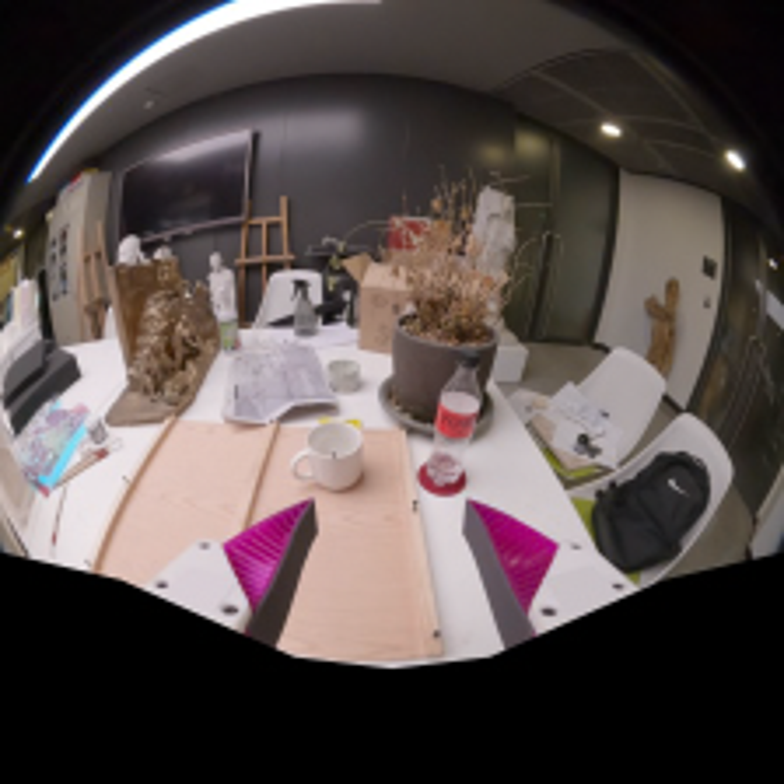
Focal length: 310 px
Input: Suppose the dark bag at (621, 526) gets flicked horizontally so it crosses the whole picture before leaving. Does it go left or right?
Output: Left.
Input: If the left and right halves of the photo were swapped, would the part of the dark bag at (621, 526) end up in the right half?
Output: No.
